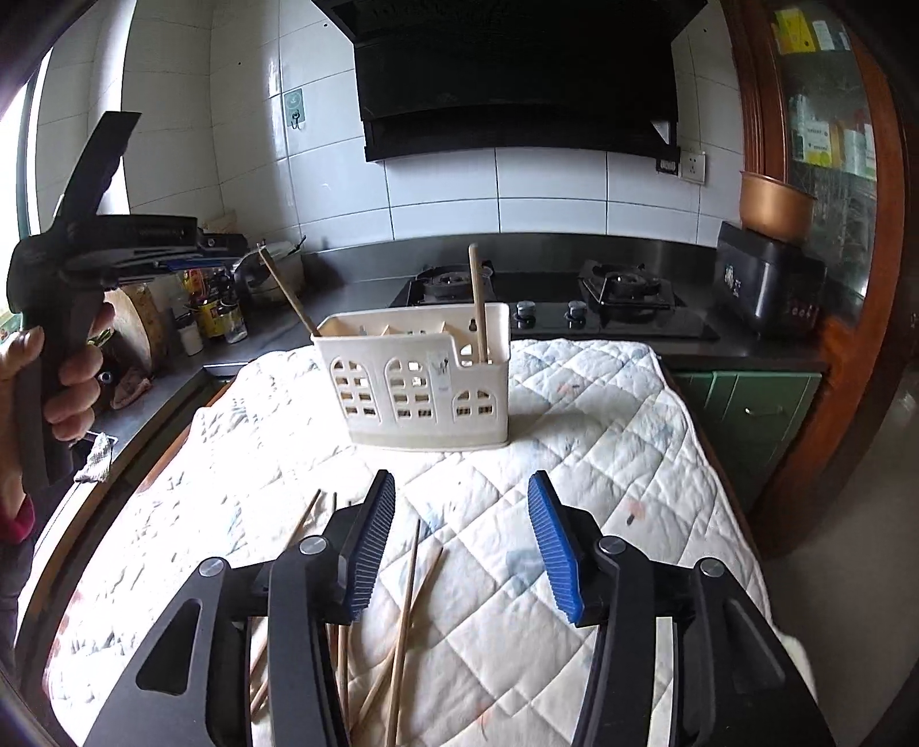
From this photo, how wide is the white utensil holder? No need to be exact. Spell it out.
Answer:
eighteen centimetres
If you measured from the camera, would the stove at x=601, y=301 or the white utensil holder be closer?
Answer:
the white utensil holder
Estimate how far from the lens the appliance at x=585, y=102 is. No need to be exact. Spell it out.
Answer:
sixty-six centimetres
Next, the distance between the white utensil holder at x=406, y=380 and the appliance at x=585, y=102. No need to be exact. Spell it out.
Answer:
ninety-one centimetres
